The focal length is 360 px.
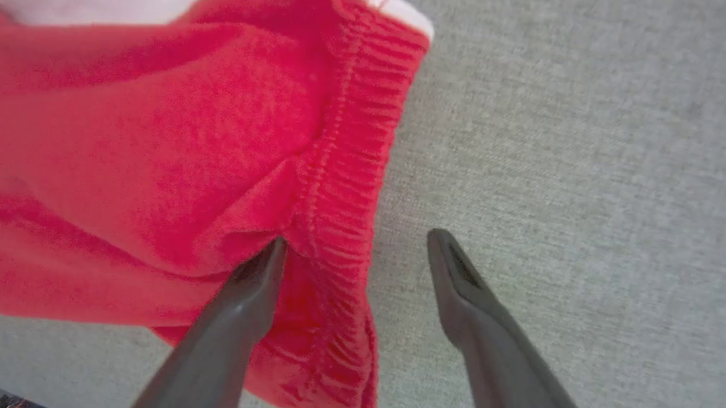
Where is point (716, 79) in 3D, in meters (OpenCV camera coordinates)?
(0.104, -0.037, 0.108)

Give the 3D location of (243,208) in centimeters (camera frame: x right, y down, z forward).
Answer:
(-3.2, 0.1, 9.5)

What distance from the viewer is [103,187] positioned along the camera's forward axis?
0.10 m

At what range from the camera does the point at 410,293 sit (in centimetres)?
12.3

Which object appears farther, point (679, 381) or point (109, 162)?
point (679, 381)

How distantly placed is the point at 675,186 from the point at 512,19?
0.231 ft

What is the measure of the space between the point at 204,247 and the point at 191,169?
2.2 centimetres

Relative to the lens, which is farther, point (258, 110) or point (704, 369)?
point (704, 369)

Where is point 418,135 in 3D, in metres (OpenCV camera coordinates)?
(0.017, -0.022, 0.114)

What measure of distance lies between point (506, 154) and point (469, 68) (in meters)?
0.03

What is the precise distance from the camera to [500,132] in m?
0.11

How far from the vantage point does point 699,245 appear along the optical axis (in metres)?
0.12

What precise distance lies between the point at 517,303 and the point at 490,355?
5.7 cm

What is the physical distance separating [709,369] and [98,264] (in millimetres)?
206

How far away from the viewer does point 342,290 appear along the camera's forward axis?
100mm

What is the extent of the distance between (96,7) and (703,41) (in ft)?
0.61

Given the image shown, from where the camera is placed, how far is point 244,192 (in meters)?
0.10

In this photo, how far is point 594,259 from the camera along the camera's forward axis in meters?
0.12

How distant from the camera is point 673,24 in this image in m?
0.11

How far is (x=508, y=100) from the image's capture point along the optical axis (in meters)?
0.11
